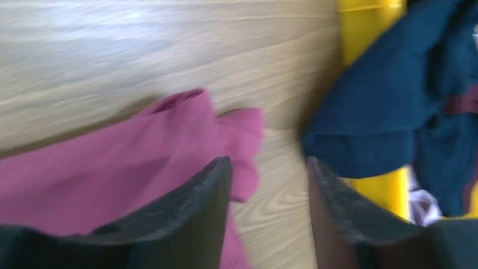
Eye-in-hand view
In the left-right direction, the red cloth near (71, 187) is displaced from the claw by 3.8 inches left.
